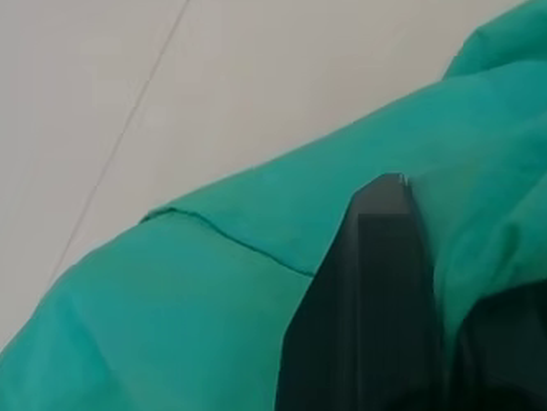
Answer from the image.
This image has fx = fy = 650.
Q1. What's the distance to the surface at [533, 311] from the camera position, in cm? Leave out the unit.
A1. 6.1

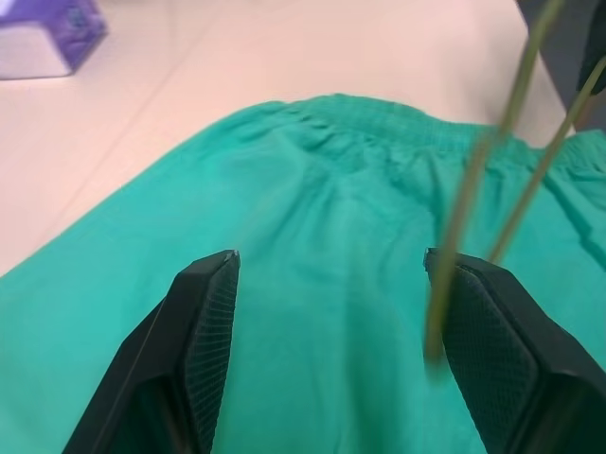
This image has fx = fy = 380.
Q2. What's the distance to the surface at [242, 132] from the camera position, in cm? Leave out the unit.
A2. 29.4

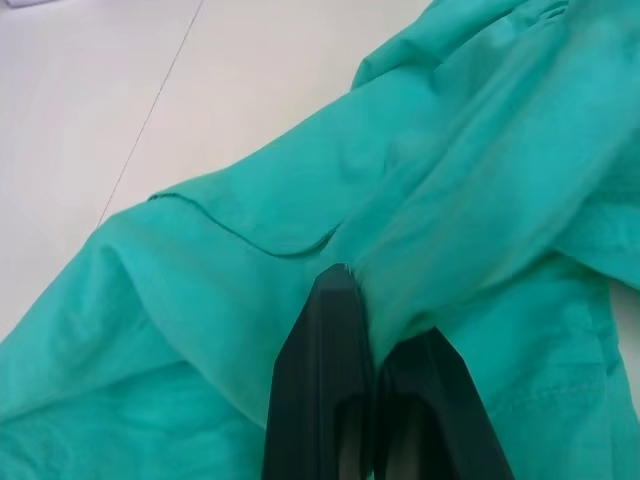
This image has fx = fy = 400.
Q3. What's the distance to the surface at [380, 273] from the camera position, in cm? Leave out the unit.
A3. 7.6

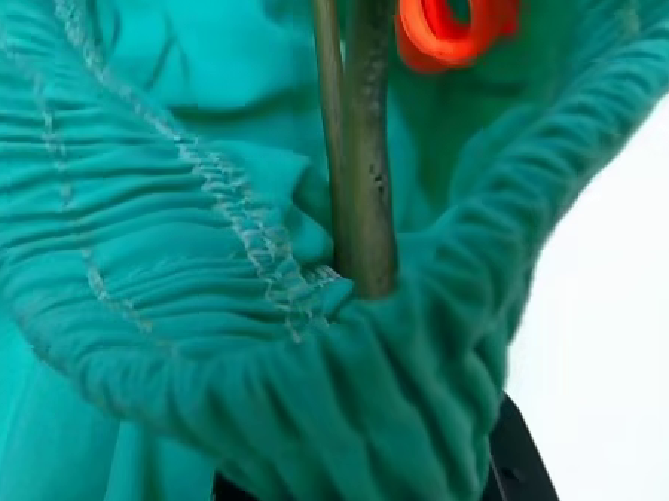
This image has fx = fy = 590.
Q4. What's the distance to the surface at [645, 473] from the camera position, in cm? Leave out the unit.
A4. 18.7

